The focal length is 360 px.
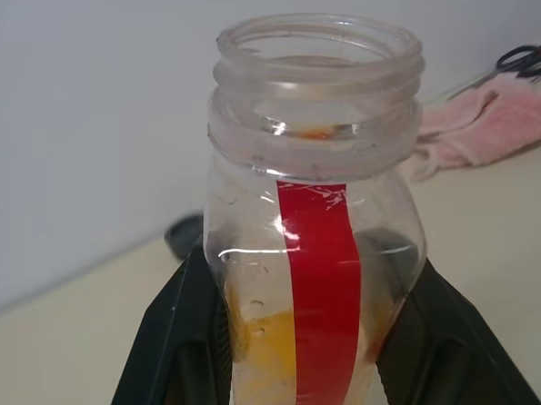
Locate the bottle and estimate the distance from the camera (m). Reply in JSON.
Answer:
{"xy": [315, 257], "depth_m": 0.060}

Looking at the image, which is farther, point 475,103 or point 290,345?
point 475,103

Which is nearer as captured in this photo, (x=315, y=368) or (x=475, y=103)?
(x=315, y=368)

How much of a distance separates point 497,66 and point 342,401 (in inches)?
25.64

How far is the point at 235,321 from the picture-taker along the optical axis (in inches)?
2.66

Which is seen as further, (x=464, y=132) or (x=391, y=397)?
(x=464, y=132)

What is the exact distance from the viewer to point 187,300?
6.5cm

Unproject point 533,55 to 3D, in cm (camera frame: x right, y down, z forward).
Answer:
(39.6, -22.2, 54.2)

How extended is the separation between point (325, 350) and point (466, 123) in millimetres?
427

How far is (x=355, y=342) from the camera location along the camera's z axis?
66mm

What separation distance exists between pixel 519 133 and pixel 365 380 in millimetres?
402

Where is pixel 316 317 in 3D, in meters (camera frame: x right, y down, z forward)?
(0.008, 0.020, 0.062)

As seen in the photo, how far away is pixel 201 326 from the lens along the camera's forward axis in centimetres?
6.0

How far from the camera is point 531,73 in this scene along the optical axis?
51.7 centimetres

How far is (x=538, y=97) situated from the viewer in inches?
14.90

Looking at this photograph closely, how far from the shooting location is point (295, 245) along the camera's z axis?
6.1cm

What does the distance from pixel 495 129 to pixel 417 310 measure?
40.0cm

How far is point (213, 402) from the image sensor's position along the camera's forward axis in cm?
6.5
